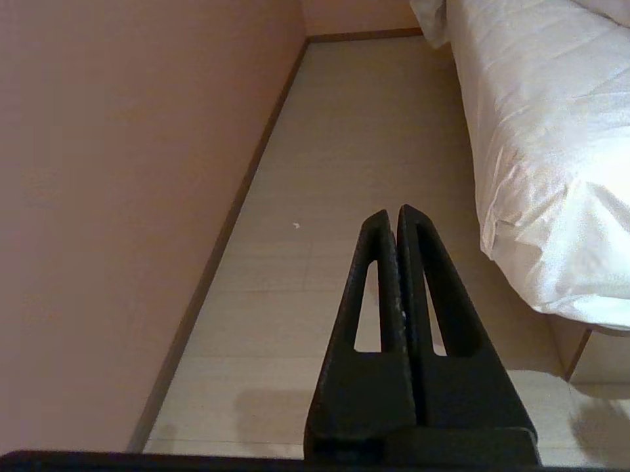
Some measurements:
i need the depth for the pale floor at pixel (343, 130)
175.5 centimeters.

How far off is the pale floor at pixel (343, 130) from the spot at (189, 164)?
79.3 centimeters.

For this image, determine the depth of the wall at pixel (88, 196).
79.7 centimeters.

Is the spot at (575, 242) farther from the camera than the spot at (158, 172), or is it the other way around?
The spot at (158, 172).

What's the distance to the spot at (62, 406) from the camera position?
72.1 centimeters.

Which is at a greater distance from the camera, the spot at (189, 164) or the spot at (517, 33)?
The spot at (189, 164).

